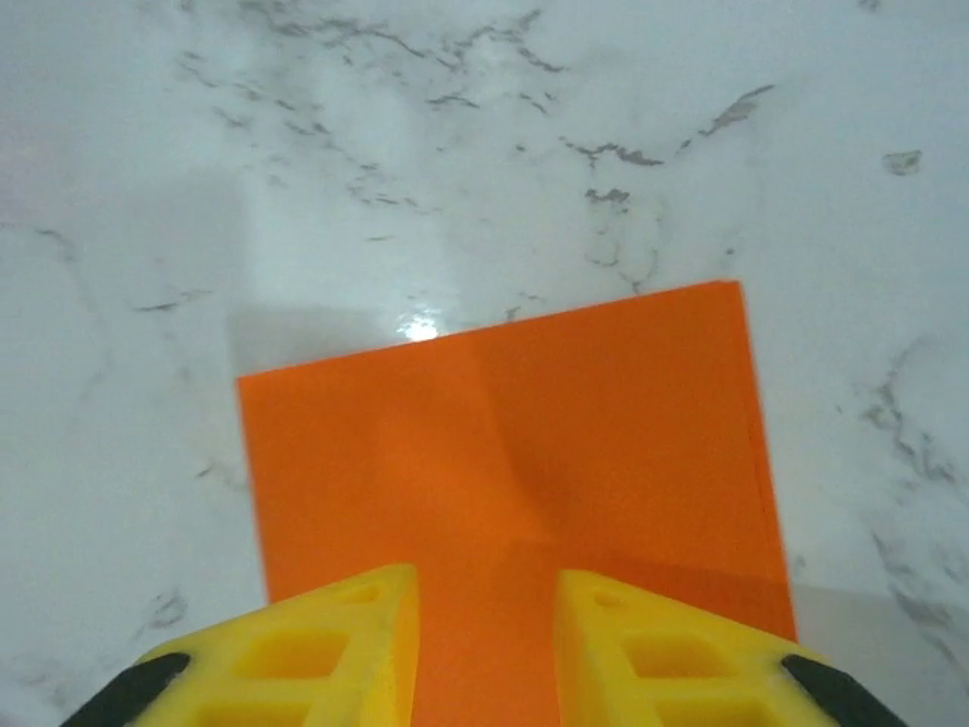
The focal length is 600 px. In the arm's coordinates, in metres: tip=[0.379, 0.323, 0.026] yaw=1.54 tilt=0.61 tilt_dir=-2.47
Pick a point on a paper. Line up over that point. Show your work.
Paper: at (515, 439)
Spot straight below the gripper: (511, 579)
Offset right in the picture ≈ 0.001 m
Offset up in the picture ≈ 0.024 m
Picture right, in the arm's axes = (cos(yaw), sin(yaw)) = (cos(1.54), sin(1.54)) = (0.031, 1.000)
Picture up, in the arm's axes = (-sin(yaw), cos(yaw)) = (-1.000, 0.031)
Move = offset right × picture right + offset up × picture up = 0.001 × (0.031, 1.000) + 0.024 × (-1.000, 0.031) = (-0.024, 0.002) m
Target = tip + move = (0.379, 0.323) + (-0.024, 0.002) = (0.355, 0.325) m
Length of the move = √((-0.024)² + 0.002²) = 0.024 m
Already lined up (within 0.02 m)? 0.024 ≥ 0.02, so no
